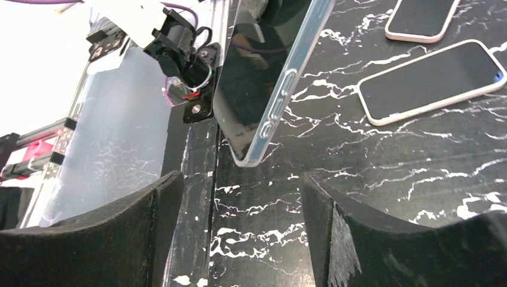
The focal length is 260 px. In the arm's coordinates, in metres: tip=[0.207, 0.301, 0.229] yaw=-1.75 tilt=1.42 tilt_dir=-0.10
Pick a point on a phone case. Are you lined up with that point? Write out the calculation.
Phone case: pixel (377, 122)
Going straight down, the gripper lands at: (322, 238)
Offset right in the picture ≈ 0.094 m
Offset up in the picture ≈ 0.133 m
Picture right, in the arm's axes = (cos(yaw), sin(yaw)) = (cos(-1.75), sin(-1.75)) = (-0.178, -0.984)
Picture up, in the arm's axes = (-sin(yaw), cos(yaw)) = (0.984, -0.178)
Move = offset right × picture right + offset up × picture up = 0.094 × (-0.178, -0.984) + 0.133 × (0.984, -0.178) = (0.114, -0.116) m
Target = tip + move = (0.207, 0.301) + (0.114, -0.116) = (0.321, 0.185) m
Length of the move = √(0.114² + (-0.116)²) = 0.163 m
Lined up (within 0.02 m)? 0.163 ≥ 0.02, so no
